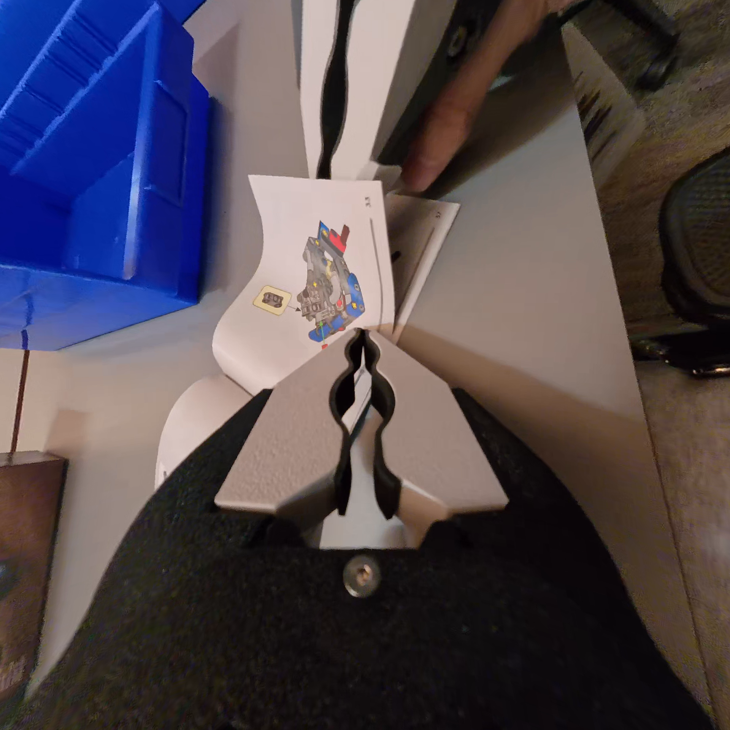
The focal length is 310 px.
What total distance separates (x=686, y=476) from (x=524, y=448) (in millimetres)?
137

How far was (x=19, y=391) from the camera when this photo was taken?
38.7 centimetres

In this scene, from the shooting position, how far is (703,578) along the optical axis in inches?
5.24

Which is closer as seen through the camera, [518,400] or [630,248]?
[518,400]

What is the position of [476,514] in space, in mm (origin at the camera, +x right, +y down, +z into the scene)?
(23, 31, 63)

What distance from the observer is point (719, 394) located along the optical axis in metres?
0.163

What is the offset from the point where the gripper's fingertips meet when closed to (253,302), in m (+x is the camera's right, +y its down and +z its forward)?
(-0.069, -0.024, 0.035)

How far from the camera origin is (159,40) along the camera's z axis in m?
0.203

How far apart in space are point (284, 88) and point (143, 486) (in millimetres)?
304

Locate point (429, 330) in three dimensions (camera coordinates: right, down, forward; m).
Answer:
(0.029, -0.016, 0.140)

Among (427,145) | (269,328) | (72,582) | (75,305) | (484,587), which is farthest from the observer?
(72,582)

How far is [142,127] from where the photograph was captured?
0.193 meters

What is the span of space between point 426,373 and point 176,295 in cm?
19.0

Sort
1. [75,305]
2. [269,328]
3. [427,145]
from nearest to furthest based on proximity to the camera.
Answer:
[427,145]
[269,328]
[75,305]

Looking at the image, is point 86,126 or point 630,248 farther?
point 630,248

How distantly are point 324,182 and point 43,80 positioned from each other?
1.022 ft

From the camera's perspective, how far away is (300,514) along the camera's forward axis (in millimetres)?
66

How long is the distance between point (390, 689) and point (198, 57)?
0.426 metres

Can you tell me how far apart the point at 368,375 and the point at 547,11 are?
0.450 feet

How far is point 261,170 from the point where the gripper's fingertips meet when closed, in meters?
0.153

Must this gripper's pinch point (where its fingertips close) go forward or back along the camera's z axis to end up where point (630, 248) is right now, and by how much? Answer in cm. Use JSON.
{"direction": "forward", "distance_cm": 56.0}

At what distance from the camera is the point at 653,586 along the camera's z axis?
0.309 ft

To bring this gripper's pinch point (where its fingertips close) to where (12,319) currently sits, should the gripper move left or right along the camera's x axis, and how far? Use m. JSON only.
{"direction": "left", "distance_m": 0.258}

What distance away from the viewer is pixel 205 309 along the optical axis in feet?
0.731

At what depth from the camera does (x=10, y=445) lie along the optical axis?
0.376 m

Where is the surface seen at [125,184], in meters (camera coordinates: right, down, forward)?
(-0.241, -0.182, 0.308)

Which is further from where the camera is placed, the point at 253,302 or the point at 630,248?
the point at 630,248
